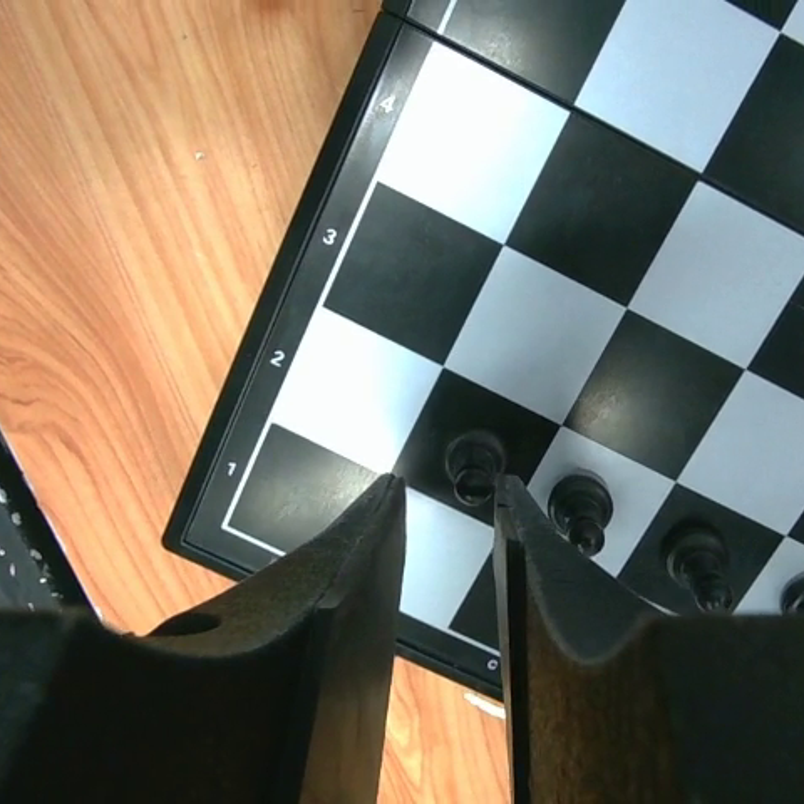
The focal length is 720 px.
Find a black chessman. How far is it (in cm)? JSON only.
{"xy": [580, 501], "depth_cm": 17.1}
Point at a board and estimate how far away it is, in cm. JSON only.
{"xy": [757, 250], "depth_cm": 15.9}
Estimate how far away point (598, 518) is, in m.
0.172
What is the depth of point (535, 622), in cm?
7.5
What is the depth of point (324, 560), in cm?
9.5
